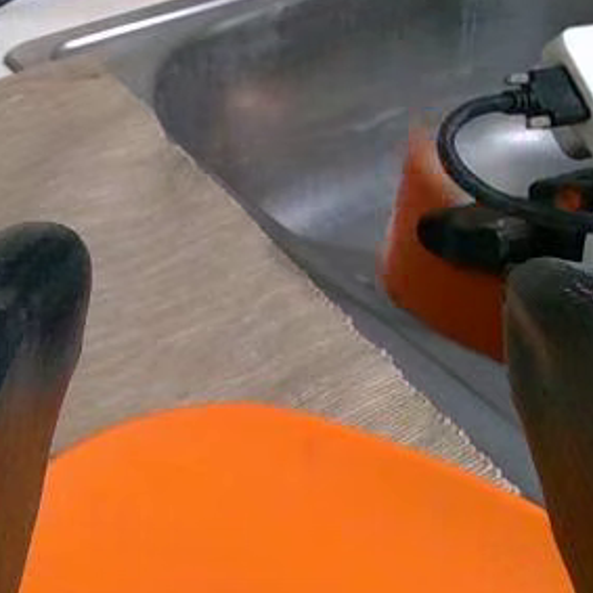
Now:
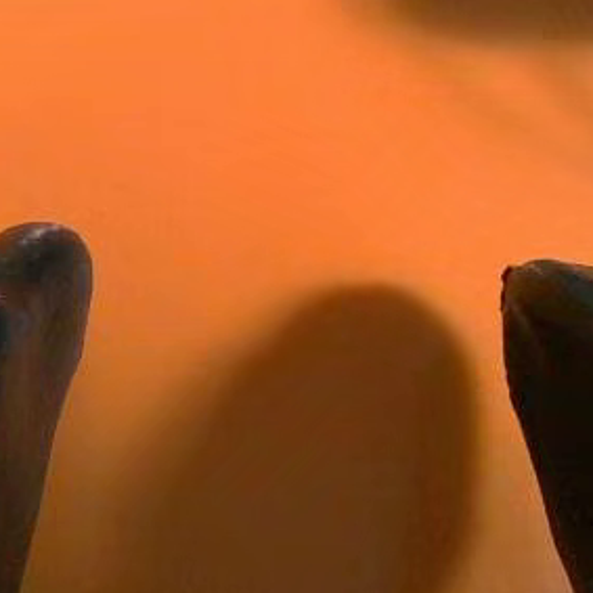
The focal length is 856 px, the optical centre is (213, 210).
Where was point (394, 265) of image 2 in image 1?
out of view
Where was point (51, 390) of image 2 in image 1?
on the gripper
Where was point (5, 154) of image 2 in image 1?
out of view
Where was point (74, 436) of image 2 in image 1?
out of view
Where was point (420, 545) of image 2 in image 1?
out of view
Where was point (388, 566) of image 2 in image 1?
out of view
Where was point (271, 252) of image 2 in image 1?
out of view
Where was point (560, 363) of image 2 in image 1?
on the gripper
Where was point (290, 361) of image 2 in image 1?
out of view
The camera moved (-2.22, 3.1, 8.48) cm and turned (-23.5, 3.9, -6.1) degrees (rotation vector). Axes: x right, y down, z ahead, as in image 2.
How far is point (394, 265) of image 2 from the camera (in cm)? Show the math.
Same point in image 1: out of view, so can't triangulate
Estimated depth ≈ 11.4 cm
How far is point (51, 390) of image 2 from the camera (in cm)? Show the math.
Same point in image 1: it moves with the camera, so can't triangulate
Estimated depth ≈ 8.6 cm
